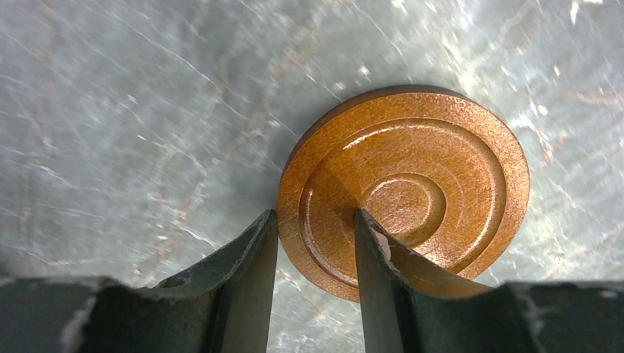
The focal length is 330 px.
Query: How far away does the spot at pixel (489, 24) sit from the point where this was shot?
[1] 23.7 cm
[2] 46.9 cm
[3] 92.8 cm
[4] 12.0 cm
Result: [4]
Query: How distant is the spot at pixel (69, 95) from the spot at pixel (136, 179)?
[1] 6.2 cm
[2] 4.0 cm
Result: [2]
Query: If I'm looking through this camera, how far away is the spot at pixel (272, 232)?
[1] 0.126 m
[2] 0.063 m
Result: [1]
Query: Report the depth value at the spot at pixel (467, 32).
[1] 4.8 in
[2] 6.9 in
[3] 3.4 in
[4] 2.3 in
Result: [1]
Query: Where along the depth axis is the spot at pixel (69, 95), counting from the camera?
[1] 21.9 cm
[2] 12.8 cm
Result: [2]
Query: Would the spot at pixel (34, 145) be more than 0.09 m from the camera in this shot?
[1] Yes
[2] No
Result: [1]
